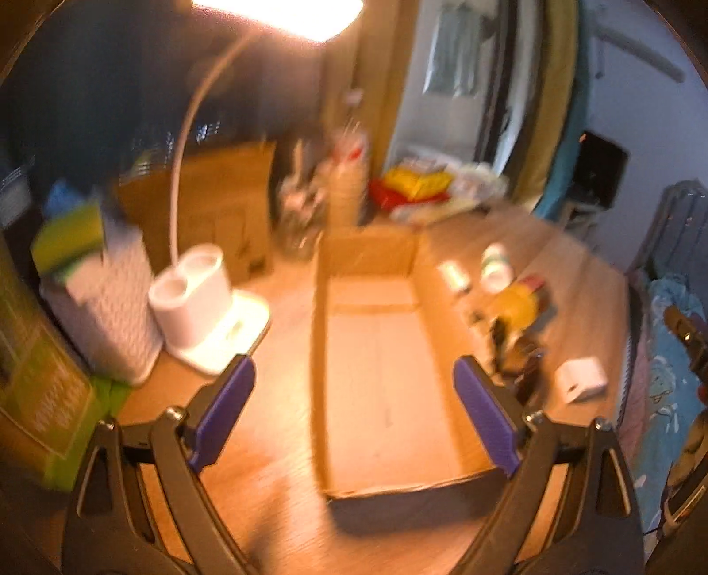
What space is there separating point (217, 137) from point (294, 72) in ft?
0.500

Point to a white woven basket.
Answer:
[111, 319]

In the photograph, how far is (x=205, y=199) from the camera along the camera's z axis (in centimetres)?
23.5

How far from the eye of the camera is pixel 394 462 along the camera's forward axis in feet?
0.584

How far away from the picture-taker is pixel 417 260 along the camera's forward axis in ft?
1.057

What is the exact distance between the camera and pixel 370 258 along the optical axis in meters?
0.321

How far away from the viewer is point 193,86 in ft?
0.713

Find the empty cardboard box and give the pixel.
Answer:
(385,367)

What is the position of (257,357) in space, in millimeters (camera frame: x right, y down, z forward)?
(-93, 70, 249)

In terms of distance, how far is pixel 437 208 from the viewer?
0.536 m

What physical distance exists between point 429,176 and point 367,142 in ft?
0.489

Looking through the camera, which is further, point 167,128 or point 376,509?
point 167,128

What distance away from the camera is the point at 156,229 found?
0.216 m

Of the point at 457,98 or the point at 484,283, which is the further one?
the point at 457,98

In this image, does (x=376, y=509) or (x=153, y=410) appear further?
(x=153, y=410)

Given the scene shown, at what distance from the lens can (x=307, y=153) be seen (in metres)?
0.350

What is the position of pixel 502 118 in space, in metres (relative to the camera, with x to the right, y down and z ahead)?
(0.671, -0.749, 0.902)

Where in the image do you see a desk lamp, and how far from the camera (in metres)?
(208, 310), 0.237 metres

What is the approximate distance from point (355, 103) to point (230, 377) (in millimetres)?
432

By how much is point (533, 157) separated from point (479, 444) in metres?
1.261
